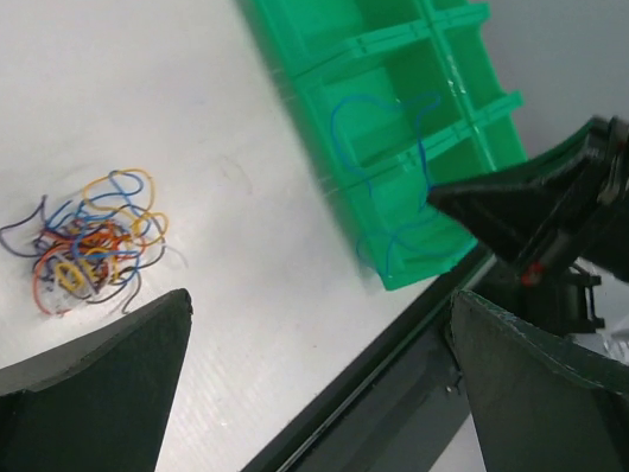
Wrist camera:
Prompt: Is it pixel (63, 40) or pixel (445, 155) that's closer to the camera? Answer in a sentence.
Response: The nearer to the camera, of pixel (63, 40) and pixel (445, 155), is pixel (63, 40).

Prompt: Pixel (612, 31) and pixel (42, 51): which one is nearer to the camera? Answer in a sentence.
Response: Looking at pixel (612, 31) and pixel (42, 51), what sits nearer the lens is pixel (42, 51).

Prompt: Which object has the greater depth, pixel (172, 342) or pixel (205, 256)? Answer in a sentence.
Response: Ranking pixel (172, 342) and pixel (205, 256) by depth, the farther comes out as pixel (205, 256).

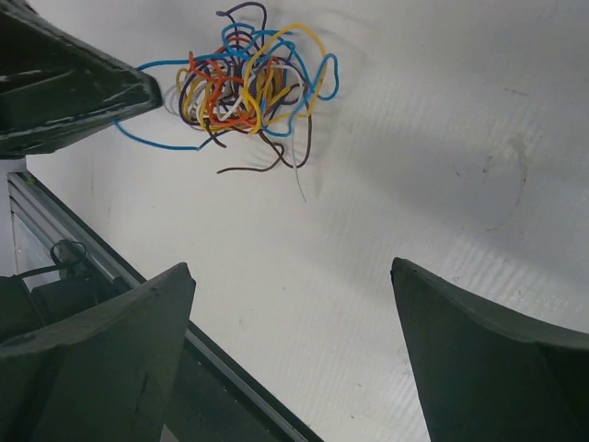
Prompt: Is it pixel (491, 359) or pixel (571, 97) that's closer to the camera? Answer in a sentence.
Response: The nearer to the camera, of pixel (491, 359) and pixel (571, 97), is pixel (491, 359).

Prompt: Pixel (508, 323) and pixel (369, 70): which one is nearer to the camera? Answer in a sentence.
Response: Looking at pixel (508, 323) and pixel (369, 70), what sits nearer the lens is pixel (508, 323).

Prompt: Which object has the greater depth, pixel (200, 391) or pixel (235, 34)? Answer in a sentence.
Response: Ranking pixel (200, 391) and pixel (235, 34) by depth, the farther comes out as pixel (200, 391).

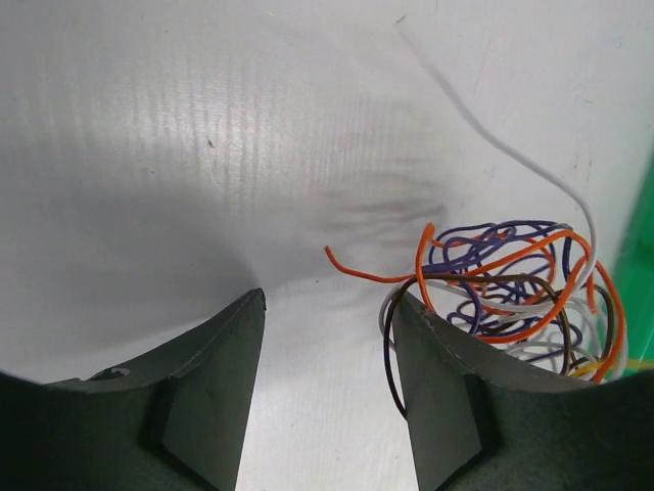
Prompt: Pixel (244, 136) and pixel (409, 214): which one is nearer to the camera? Answer in a sentence.
Response: Looking at pixel (244, 136) and pixel (409, 214), what sits nearer the lens is pixel (244, 136).

Prompt: Which object has the greater depth, pixel (292, 134) or pixel (519, 98)? Answer in a sentence.
Response: Ranking pixel (292, 134) and pixel (519, 98) by depth, the farther comes out as pixel (519, 98).

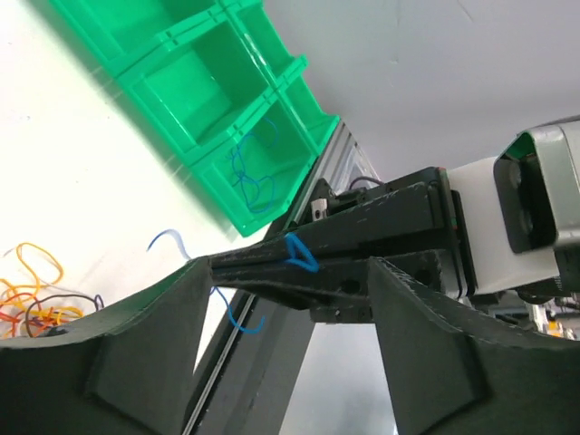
Prompt: Pixel (115, 201) and pixel (364, 333): which one is nearer to the camera? Answer in a sentence.
Response: Looking at pixel (115, 201) and pixel (364, 333), what sits nearer the lens is pixel (115, 201).

Prompt: Which object has the greater depth, pixel (103, 271) or pixel (406, 258)? Answer in a sentence.
Response: Ranking pixel (103, 271) and pixel (406, 258) by depth, the farther comes out as pixel (103, 271).

